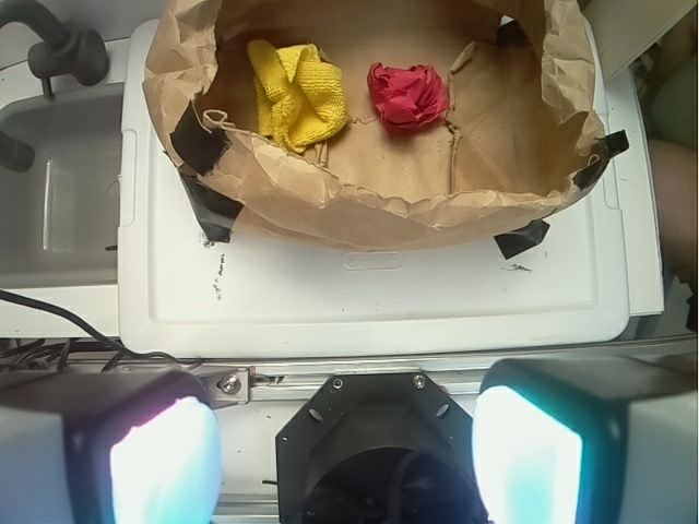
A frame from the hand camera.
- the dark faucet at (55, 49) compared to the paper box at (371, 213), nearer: the paper box
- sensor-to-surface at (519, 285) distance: 10.7 in
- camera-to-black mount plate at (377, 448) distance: 7.5 in
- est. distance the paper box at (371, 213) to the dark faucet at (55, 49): 12.4 in
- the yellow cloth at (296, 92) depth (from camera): 9.9 in
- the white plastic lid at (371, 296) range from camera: 10.8 in
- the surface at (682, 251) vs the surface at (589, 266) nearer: the surface at (589, 266)
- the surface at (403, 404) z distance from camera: 9.9 in
